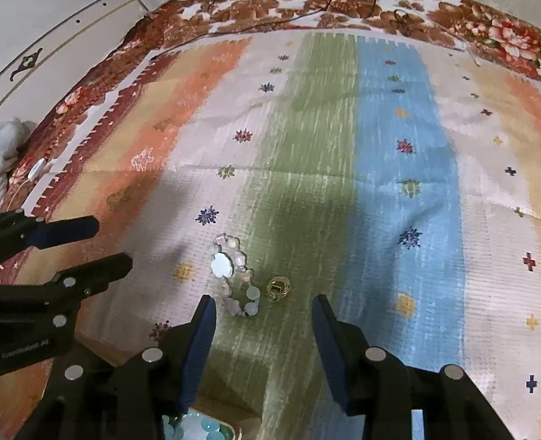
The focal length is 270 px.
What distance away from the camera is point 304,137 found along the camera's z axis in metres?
0.305

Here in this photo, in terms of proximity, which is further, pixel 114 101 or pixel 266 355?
pixel 114 101

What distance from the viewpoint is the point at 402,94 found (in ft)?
1.063

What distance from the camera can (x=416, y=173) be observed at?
247 mm

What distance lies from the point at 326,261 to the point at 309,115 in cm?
19.8

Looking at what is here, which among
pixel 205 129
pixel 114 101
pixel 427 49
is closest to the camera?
pixel 205 129

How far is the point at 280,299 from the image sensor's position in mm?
209

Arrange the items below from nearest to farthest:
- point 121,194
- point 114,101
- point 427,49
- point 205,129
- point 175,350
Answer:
point 175,350, point 121,194, point 205,129, point 427,49, point 114,101

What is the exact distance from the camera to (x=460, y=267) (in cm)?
19.1

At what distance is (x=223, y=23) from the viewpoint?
614 mm

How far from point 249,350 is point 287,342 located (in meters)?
0.029

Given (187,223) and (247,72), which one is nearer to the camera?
(187,223)

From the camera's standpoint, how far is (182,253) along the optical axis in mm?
246

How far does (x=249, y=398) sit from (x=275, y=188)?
0.191 m

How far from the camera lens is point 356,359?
0.075m

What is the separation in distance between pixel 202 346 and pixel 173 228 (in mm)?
190

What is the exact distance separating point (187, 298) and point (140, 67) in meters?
0.622

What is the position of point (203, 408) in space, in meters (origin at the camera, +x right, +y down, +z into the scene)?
(-0.039, 0.110, 0.128)

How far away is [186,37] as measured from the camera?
610 millimetres

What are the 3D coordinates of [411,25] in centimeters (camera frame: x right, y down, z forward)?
(35.8, -50.1, 49.0)

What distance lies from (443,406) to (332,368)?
1.59 inches

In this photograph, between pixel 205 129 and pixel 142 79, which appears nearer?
pixel 205 129

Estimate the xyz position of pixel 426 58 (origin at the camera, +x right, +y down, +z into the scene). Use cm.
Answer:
(29.5, -31.1, 38.7)
